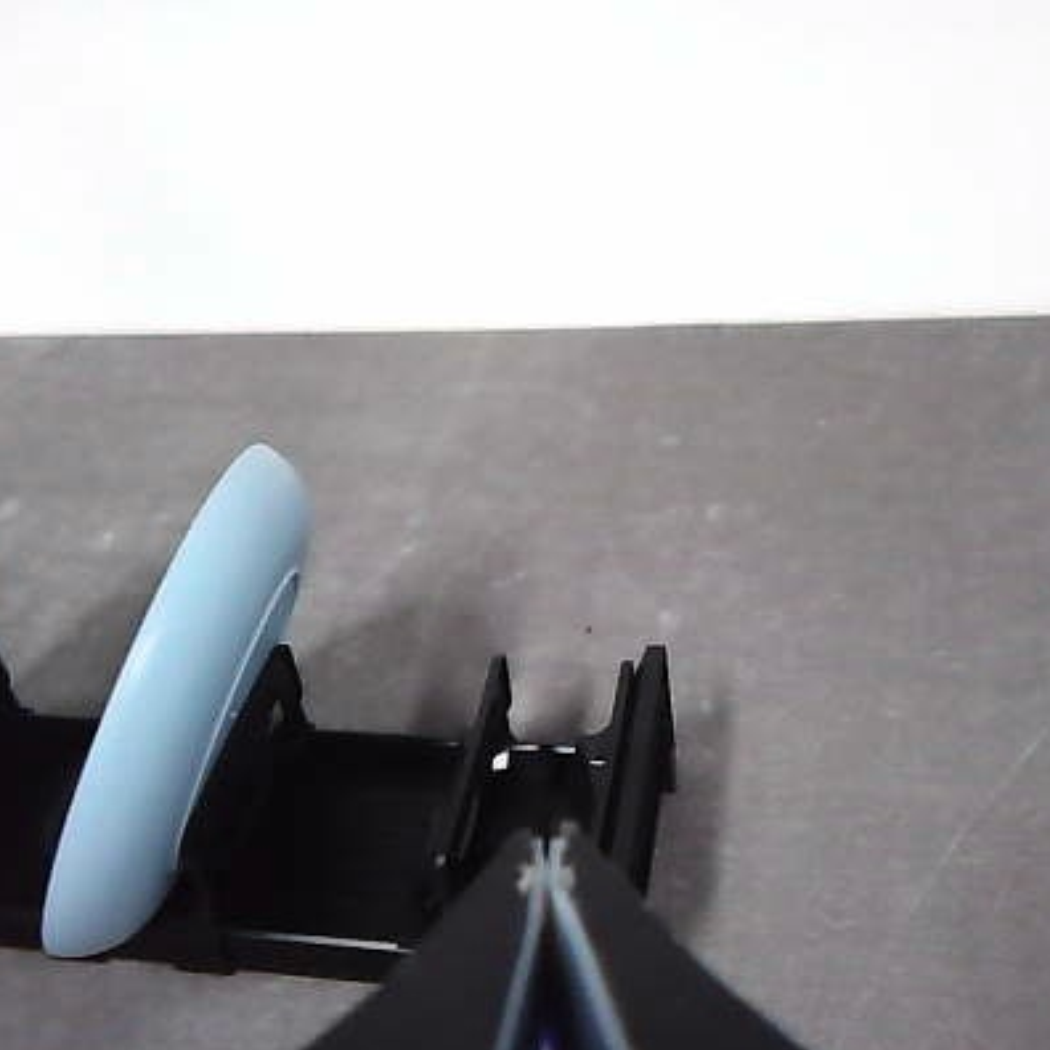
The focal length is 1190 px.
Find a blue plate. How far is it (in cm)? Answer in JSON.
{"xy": [224, 597], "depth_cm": 37.0}
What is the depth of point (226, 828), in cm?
48.7
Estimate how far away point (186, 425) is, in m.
0.768
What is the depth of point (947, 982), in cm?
43.6
